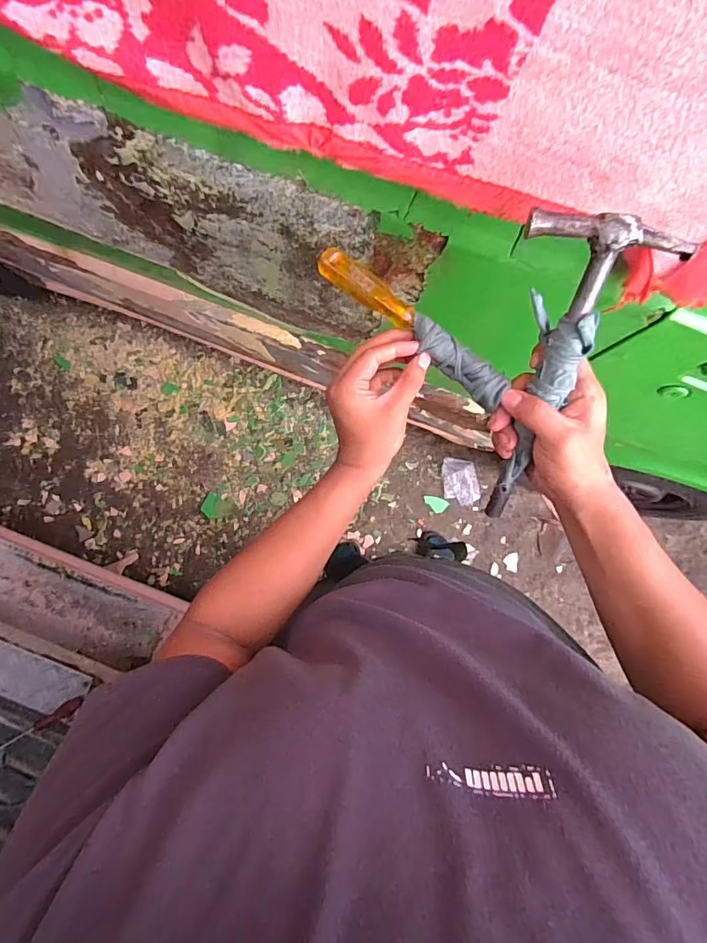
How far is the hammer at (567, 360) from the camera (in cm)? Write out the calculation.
Edge pixels: (688, 243), (486, 515)
True size across the line of sight ≈ 27.1 cm
Size in the image = √((688 - 486)² + (515 - 243)²) = 339 px
Focal length ≈ 450 px
Distance from the camera = focal length · true size / size in the image = 450 · 27.1 / 339 = 36.0 cm
